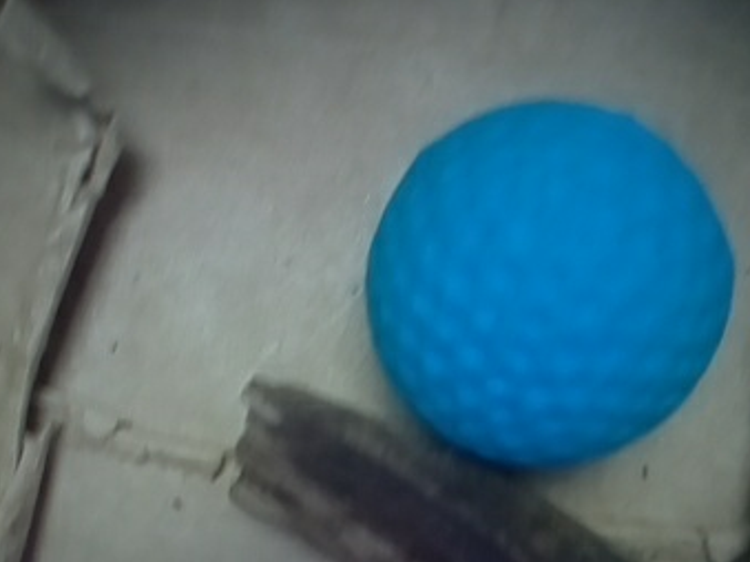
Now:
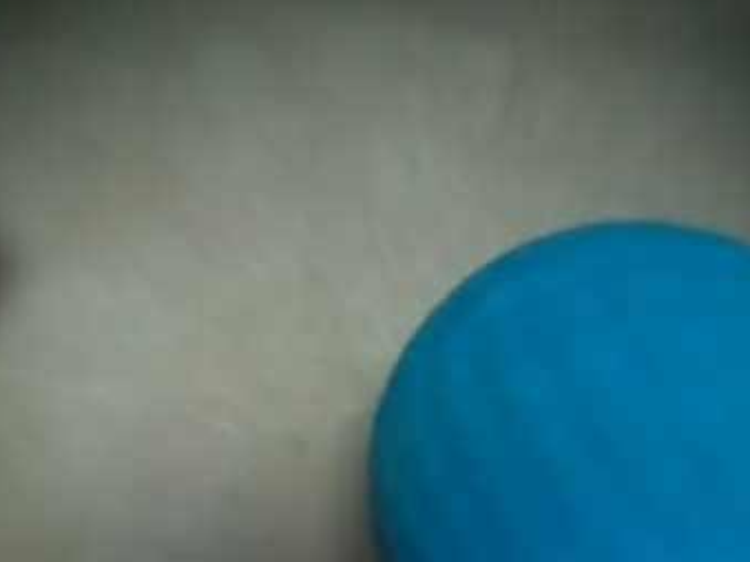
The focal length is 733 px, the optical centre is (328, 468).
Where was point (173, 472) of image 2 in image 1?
[265, 310]
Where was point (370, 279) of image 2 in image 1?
[399, 165]
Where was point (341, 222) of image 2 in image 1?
[376, 124]
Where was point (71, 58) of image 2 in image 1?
[179, 21]
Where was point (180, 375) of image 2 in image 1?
[267, 242]
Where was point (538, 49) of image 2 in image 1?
out of view
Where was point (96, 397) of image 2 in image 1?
[210, 260]
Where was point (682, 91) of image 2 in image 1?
[638, 2]
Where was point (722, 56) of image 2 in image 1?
out of view
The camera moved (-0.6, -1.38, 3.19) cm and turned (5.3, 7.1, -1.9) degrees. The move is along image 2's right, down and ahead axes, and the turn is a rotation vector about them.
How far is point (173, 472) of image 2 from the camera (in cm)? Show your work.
Same point in image 1: (265, 310)
Lens distortion: small
Corrected for the turn = (265, 310) rotated by (-5.3, -7.1, 1.9) degrees = (178, 374)
Disparity in y = 374 - 472 = -98 px
Pixels from centre = 374 - 468 = -94 px
Depth = (focal length * move down - pixels from centre * move ahead) / disparity = (733 * (-1.38) - (-94) * 3.19) / (-98) = (-1011.54 - (-299.86)) / (-98) = -711.68 / (-98) = 7.3 cm
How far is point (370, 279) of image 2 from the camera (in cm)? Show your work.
Same point in image 1: (399, 165)
Lens distortion: small
Corrected for the turn = (399, 165) rotated by (-5.3, -7.1, 1.9) degrees = (316, 244)
Disparity in x = 316 - 370 = -54 px
Pixels from centre = 316 - 328 = -12 px
Depth = (focal length * move right - pixels from centre * move ahead) / disparity = (733 * (-0.6) - (-12) * 3.19) / (-54) = (-439.8 - (-38.28)) / (-54) = -401.52 / (-54) = 7.4 cm
